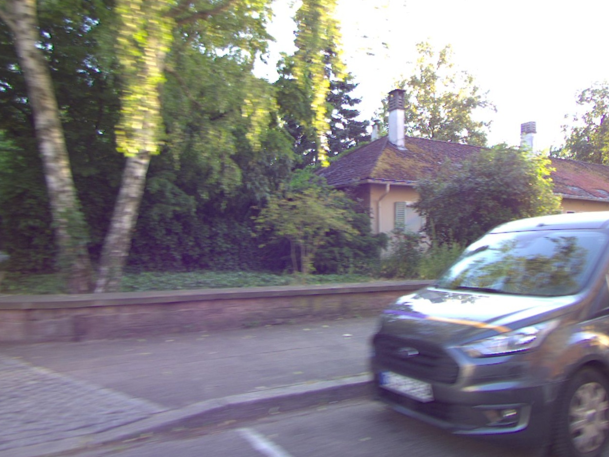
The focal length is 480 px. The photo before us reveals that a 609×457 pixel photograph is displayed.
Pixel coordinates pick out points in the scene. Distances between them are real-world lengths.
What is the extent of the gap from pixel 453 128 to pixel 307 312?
30113 millimetres

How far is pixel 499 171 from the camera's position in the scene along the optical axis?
1335 cm

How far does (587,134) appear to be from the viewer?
45.6m

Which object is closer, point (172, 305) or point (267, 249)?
point (172, 305)

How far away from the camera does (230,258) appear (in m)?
14.9

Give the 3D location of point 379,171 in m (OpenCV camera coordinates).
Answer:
(2.78, -2.04, 17.84)

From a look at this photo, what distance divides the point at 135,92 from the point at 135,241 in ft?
29.7

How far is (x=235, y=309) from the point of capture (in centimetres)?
714

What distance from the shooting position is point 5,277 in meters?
11.6

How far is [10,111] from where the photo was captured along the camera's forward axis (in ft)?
48.7

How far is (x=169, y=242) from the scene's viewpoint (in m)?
13.8

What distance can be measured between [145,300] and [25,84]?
3397mm

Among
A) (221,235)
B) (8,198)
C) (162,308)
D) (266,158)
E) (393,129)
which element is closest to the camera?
(162,308)

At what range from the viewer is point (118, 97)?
16.8 ft

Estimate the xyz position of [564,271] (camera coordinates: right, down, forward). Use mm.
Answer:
(2816, 452, 5179)

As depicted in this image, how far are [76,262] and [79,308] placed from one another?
1.33m

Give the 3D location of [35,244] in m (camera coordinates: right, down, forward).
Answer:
(-6.84, 0.40, 12.34)

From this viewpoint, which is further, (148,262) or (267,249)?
(267,249)

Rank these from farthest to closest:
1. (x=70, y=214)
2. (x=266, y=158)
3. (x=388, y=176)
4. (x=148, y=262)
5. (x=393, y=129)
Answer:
1. (x=393, y=129)
2. (x=388, y=176)
3. (x=266, y=158)
4. (x=148, y=262)
5. (x=70, y=214)

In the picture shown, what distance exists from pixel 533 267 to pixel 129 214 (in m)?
5.71

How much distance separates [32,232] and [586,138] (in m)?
52.1

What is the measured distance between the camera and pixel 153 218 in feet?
44.3
